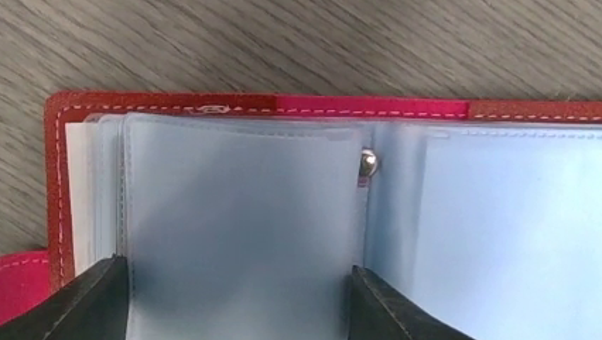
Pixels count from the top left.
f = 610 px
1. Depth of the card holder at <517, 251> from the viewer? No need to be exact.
15 centimetres
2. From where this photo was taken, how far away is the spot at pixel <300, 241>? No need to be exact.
14 centimetres
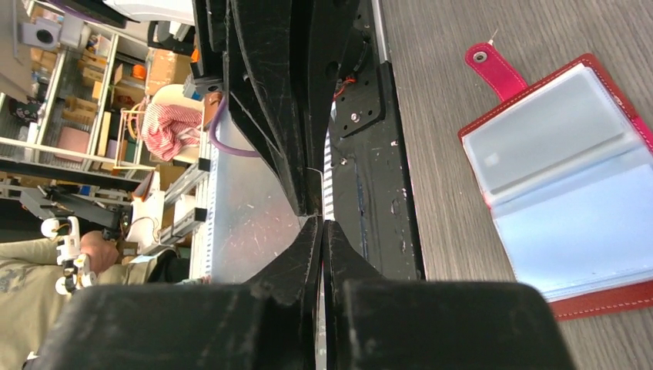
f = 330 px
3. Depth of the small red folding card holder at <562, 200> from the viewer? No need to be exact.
22 centimetres
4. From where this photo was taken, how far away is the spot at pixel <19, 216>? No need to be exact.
279 centimetres
